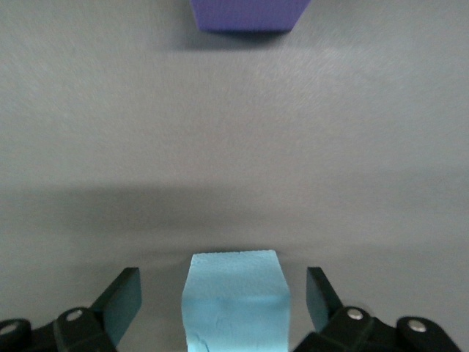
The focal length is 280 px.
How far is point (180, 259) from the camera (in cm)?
20.5
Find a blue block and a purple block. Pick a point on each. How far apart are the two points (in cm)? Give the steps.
Blue block: at (237, 292), depth: about 14.8 cm
Purple block: at (215, 15), depth: about 15.6 cm
Gap across the image: about 15.1 cm
Depth gap = 15.6 - 14.8 = 0.8 cm
Straight-line distance = sqrt(gap across the image^2 + depth gap^2) = sqrt(15.1^2 + 0.8^2) = 15.1 cm
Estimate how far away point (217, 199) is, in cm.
19.9
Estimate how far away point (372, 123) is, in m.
0.196
